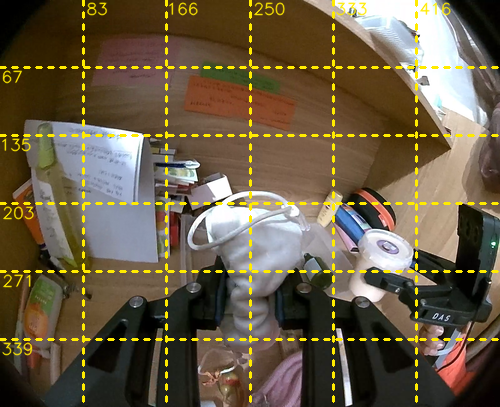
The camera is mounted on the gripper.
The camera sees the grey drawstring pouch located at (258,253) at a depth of 3 in.
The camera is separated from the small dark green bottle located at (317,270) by 11 in.
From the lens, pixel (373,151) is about 18 in away.
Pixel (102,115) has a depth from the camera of 9 in.
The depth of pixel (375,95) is 10 in.
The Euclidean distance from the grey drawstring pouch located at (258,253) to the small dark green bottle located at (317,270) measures 10 in.
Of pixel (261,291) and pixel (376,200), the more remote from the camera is pixel (376,200).
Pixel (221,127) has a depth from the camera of 13 in.
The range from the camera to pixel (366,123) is 16 in.
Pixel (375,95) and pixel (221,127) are 12 in apart.
